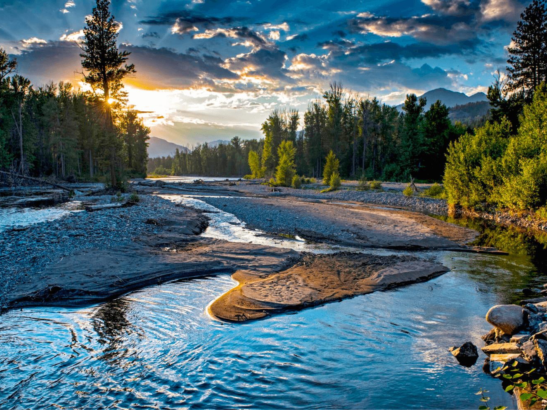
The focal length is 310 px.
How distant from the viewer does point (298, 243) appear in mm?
13869

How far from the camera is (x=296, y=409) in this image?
4329mm

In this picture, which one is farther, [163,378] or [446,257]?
[446,257]

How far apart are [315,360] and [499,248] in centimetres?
1264

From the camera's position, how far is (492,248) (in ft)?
45.9

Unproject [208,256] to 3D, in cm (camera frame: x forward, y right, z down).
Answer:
(1107, -239, 189)

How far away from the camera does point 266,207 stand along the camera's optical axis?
81.3 ft

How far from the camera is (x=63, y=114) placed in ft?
207

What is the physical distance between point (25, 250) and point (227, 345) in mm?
8831

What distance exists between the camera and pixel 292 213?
21431mm

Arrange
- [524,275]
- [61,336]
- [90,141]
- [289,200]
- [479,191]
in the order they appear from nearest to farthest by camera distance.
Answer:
[61,336], [524,275], [479,191], [289,200], [90,141]

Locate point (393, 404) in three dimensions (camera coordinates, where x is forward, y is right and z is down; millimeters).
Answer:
(4480, 1716, 2878)

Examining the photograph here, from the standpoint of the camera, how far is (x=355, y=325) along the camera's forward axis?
6719 millimetres

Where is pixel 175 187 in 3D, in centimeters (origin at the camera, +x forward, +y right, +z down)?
(5117, -1668, -290)

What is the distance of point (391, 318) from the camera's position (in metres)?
7.08

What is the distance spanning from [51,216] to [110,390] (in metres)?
17.4

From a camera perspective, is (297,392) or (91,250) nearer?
(297,392)

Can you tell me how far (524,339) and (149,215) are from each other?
1645 cm

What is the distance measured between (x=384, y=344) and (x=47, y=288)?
7968 millimetres

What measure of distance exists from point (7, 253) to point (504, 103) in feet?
168

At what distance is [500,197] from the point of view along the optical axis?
22862mm

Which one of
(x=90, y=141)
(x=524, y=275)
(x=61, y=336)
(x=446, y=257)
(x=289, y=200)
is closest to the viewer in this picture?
(x=61, y=336)
